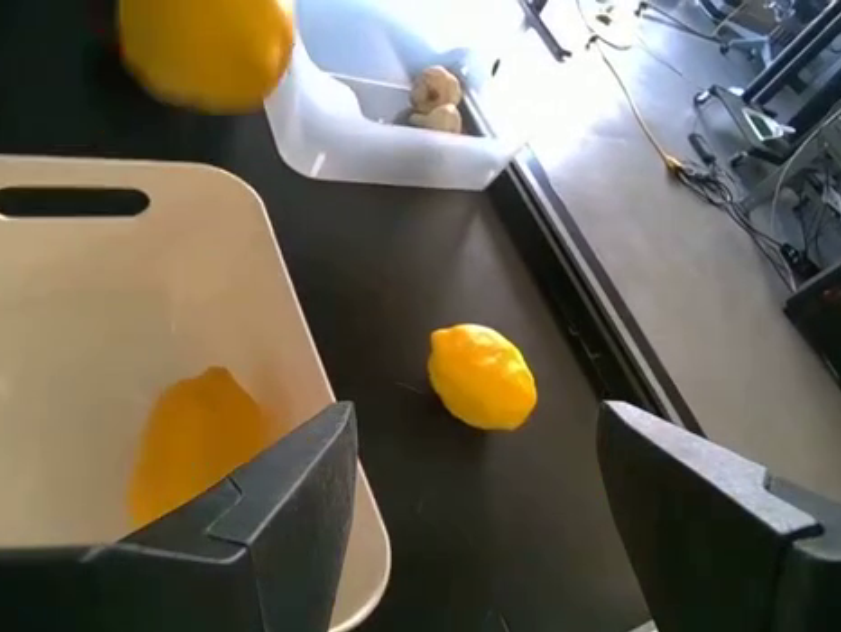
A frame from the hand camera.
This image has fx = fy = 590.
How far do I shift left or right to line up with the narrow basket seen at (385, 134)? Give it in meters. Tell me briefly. 0.041 meters to the left or so.
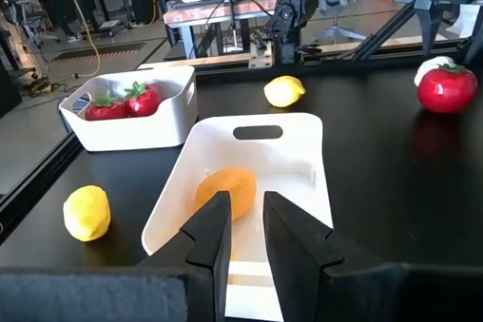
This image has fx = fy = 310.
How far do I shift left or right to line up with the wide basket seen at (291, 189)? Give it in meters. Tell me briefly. 0.069 meters to the right or so.
